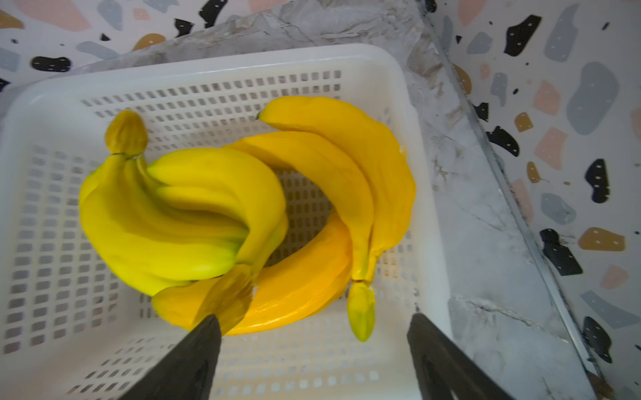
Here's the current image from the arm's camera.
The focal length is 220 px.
In this picture, the white perforated plastic basket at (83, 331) is left of the gripper or right?
Answer:
Left.
Moving forward 14 centimetres along where it's aimed, does the hand stay short of the white perforated plastic basket? Answer yes or no.
Answer:
No.
